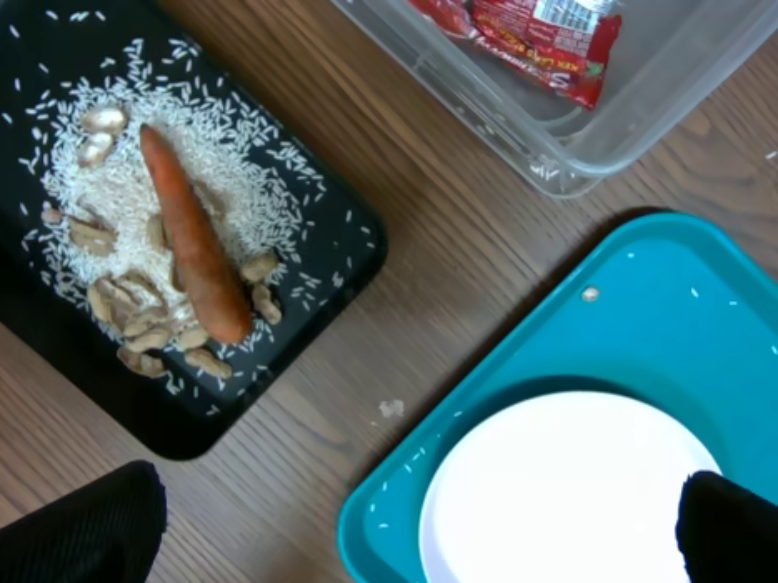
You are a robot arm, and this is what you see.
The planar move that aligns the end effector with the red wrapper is 5.4 cm to the right and 7.4 cm up.
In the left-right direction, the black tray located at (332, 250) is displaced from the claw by 5.4 cm to the left.
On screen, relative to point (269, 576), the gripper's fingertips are higher.
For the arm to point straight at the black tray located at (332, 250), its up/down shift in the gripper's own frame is 4.1 cm down.
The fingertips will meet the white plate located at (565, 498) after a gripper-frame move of 8.7 cm to the right, 18.3 cm down and 17.5 cm forward.
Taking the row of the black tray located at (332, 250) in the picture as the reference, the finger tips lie below it.
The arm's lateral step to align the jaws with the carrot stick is 12.9 cm to the left.
